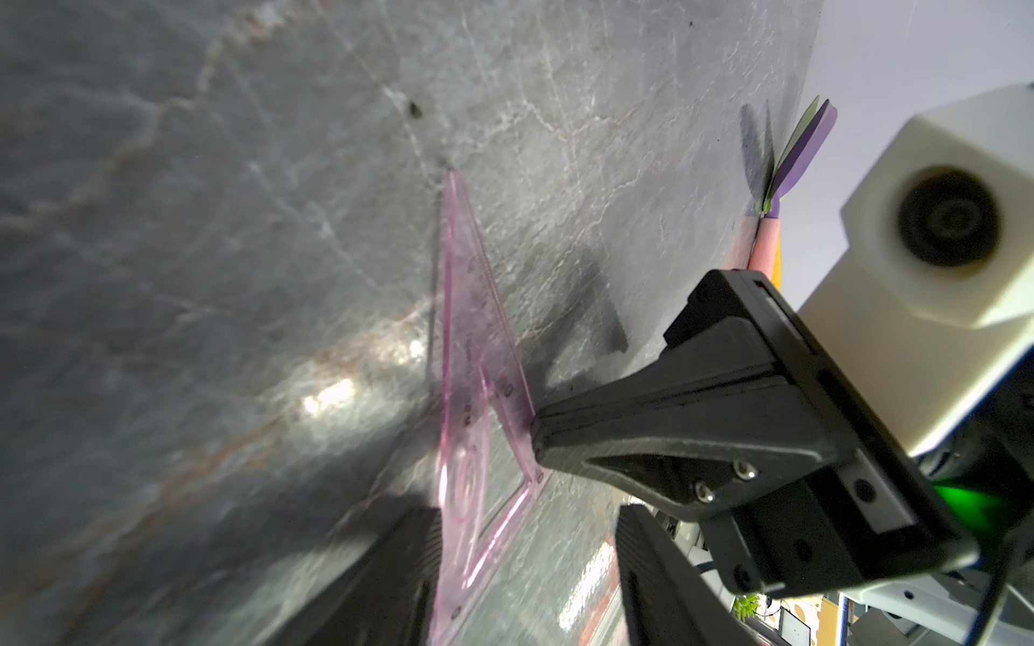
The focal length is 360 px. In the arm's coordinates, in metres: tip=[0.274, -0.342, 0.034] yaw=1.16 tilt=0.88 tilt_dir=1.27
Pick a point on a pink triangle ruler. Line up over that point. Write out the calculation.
Pink triangle ruler: pixel (482, 375)
Where the gripper would land: (468, 483)
Offset right in the image ~ 0.007 m
Offset up in the image ~ 0.031 m
Image right, in the arm's axes = (cos(yaw), sin(yaw)) = (cos(1.16), sin(1.16)) = (0.399, 0.917)
Image up, in the arm's axes = (-sin(yaw), cos(yaw)) = (-0.917, 0.399)
Move = offset right * image right + offset up * image up = 0.007 * (0.399, 0.917) + 0.031 * (-0.917, 0.399) = (-0.026, 0.019) m
New position = tip + move = (0.274, -0.342) + (-0.026, 0.019) = (0.248, -0.323) m
Length of the move = sqrt((-0.026)**2 + 0.019**2) = 0.032 m
Lined up already (within 0.02 m)? 0.032 >= 0.02, so no
